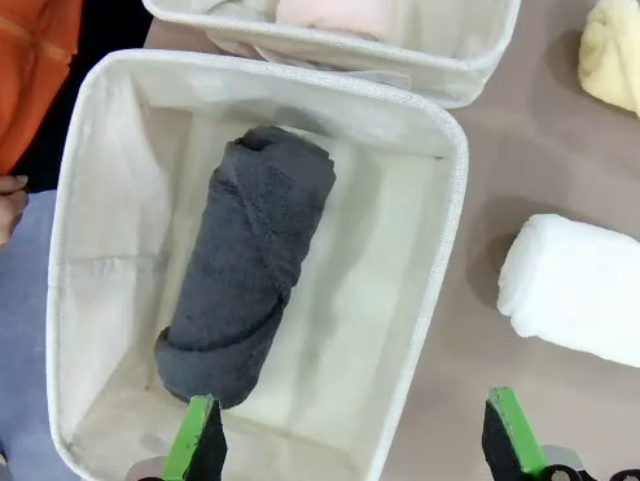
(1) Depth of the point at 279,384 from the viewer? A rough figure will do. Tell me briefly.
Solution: Approximately 38 cm.
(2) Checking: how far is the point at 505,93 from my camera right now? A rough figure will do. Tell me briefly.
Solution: Approximately 30 cm.
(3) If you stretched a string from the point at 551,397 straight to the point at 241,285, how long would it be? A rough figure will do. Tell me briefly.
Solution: Around 25 cm.
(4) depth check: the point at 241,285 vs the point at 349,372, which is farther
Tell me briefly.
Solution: I think the point at 349,372.
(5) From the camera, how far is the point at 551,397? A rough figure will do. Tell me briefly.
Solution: About 33 cm from the camera.
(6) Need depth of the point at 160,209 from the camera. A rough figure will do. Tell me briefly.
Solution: Looks like 32 cm.
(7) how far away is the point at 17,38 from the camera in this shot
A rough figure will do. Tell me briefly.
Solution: About 34 cm from the camera.
